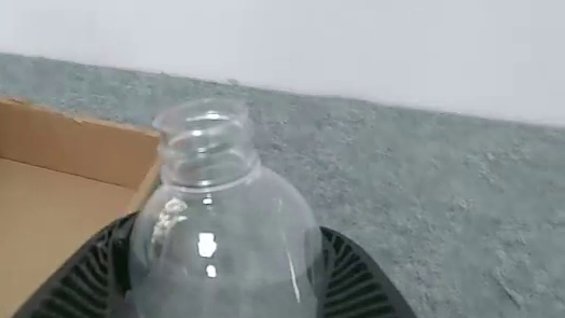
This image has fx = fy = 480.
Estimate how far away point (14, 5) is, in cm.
47.1
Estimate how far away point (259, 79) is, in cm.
49.2
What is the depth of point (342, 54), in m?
0.468
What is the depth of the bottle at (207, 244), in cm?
11.3
